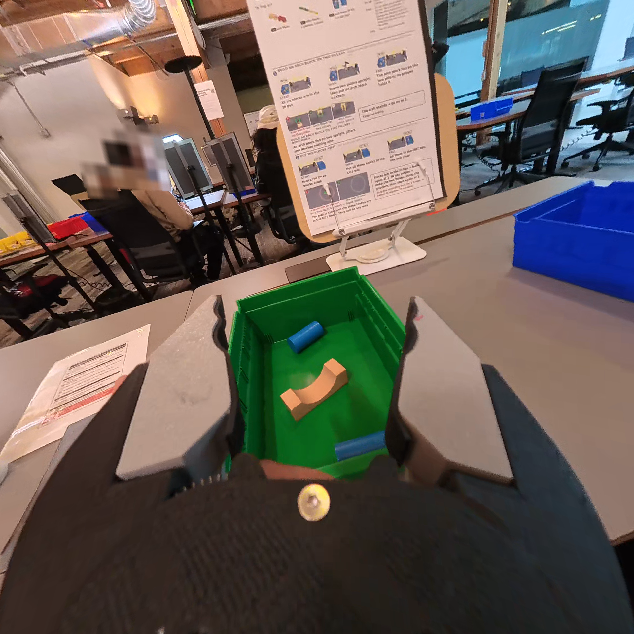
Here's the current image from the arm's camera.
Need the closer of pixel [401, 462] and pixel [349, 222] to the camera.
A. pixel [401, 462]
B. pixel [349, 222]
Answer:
A
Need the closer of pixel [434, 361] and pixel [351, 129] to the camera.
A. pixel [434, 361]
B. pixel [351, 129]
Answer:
A
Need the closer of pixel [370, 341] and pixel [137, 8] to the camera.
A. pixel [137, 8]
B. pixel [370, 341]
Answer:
B
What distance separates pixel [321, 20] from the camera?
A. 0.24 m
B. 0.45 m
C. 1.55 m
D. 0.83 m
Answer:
B
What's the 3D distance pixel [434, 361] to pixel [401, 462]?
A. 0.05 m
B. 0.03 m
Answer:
B
